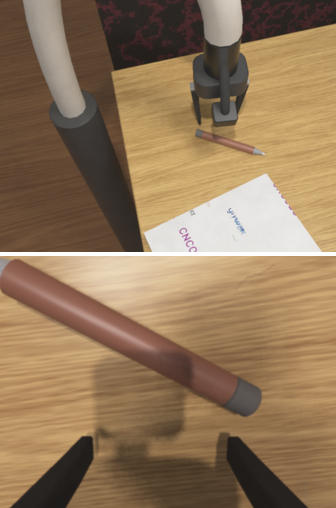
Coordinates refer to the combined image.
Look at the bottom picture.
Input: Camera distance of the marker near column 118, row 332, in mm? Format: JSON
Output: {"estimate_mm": 85}
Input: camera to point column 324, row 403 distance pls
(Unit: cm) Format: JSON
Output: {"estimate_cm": 11.0}
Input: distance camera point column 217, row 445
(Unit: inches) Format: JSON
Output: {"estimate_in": 4.5}
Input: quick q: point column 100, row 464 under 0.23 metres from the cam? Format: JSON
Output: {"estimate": true}
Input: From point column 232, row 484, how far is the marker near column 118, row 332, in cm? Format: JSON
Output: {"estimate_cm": 9.3}
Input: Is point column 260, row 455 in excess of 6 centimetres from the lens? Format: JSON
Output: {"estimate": true}
